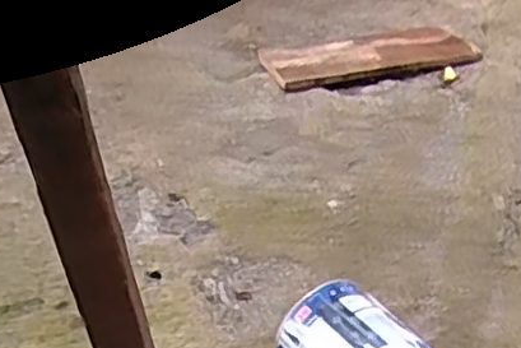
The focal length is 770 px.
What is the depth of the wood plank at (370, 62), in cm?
125.1
